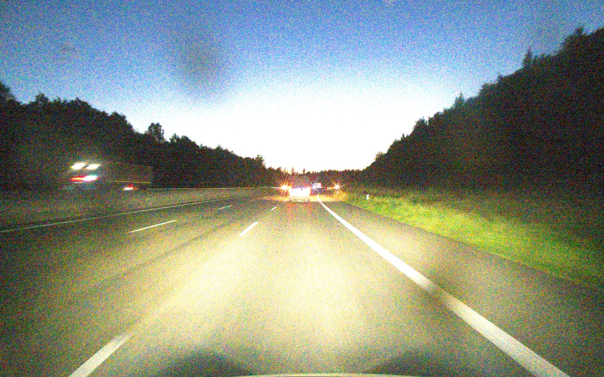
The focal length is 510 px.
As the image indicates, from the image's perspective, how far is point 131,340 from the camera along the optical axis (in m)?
5.01

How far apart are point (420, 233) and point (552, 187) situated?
6927 mm

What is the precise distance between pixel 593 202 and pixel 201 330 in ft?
45.3

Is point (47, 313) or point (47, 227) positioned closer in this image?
point (47, 313)

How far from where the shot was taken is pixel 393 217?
86.9 feet

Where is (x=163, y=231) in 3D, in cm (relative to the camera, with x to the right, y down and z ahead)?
(-475, 144, 1680)

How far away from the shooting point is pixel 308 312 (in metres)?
6.24

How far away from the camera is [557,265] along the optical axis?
395 inches

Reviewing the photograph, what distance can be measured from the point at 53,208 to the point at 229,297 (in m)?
17.3

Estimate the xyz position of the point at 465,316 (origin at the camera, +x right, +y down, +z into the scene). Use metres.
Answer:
(1.90, 1.50, 6.09)

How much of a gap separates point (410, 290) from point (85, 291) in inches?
187

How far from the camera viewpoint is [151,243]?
43.9 ft

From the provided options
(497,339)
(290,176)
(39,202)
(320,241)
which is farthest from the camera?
(290,176)

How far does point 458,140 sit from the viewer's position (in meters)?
50.3

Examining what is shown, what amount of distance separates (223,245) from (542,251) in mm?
7618

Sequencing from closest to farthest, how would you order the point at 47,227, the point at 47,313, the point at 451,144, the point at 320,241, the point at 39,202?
1. the point at 47,313
2. the point at 320,241
3. the point at 47,227
4. the point at 39,202
5. the point at 451,144

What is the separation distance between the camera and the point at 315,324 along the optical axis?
5.78 m

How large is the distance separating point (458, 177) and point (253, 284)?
2929 cm

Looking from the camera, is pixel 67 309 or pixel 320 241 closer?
pixel 67 309

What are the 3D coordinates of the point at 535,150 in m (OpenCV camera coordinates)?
(12.20, -1.80, 27.14)

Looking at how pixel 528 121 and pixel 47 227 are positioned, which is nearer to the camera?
pixel 47 227

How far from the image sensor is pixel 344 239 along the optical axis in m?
15.2

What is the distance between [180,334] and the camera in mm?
5240
